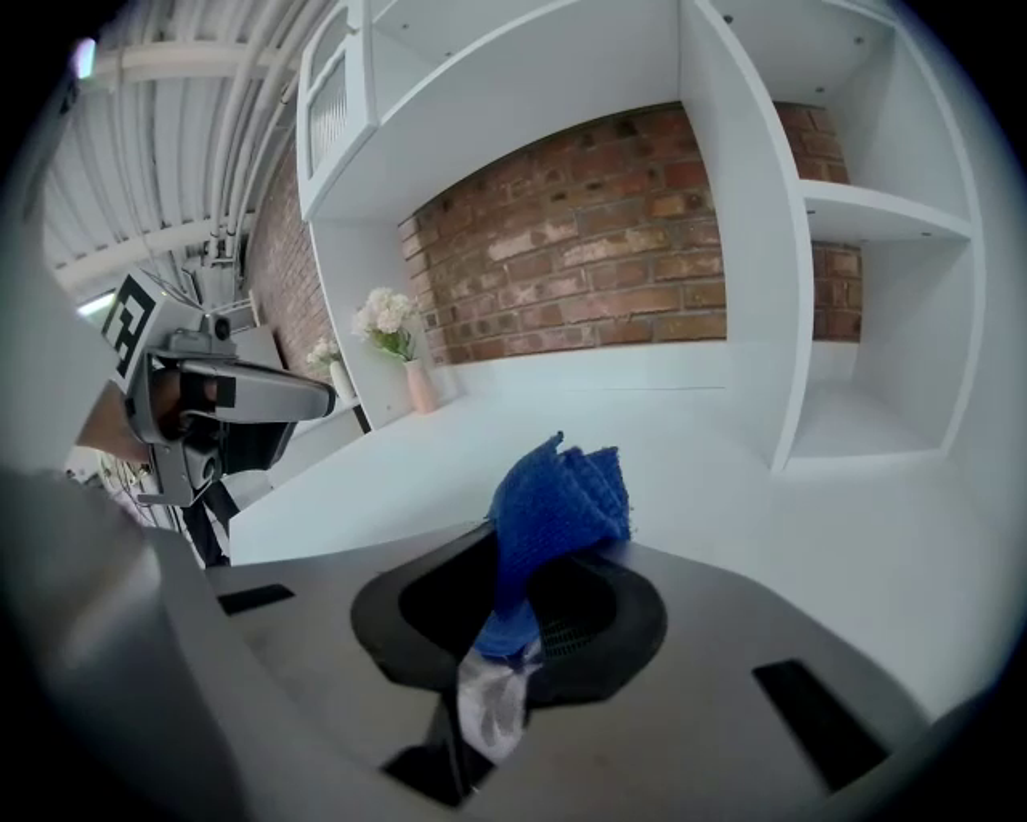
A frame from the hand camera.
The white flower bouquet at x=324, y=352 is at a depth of 0.99 metres.
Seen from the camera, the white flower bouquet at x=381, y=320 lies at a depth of 0.40 metres.
